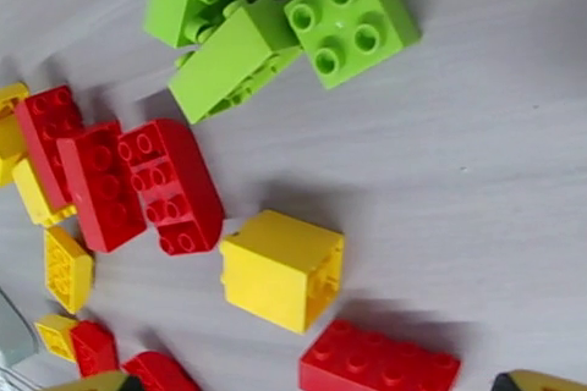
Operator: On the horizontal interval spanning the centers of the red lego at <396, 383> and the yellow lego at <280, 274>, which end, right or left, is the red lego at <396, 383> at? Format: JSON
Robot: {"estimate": "right"}
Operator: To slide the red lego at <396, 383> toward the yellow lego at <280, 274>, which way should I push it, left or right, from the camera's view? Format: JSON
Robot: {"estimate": "left"}
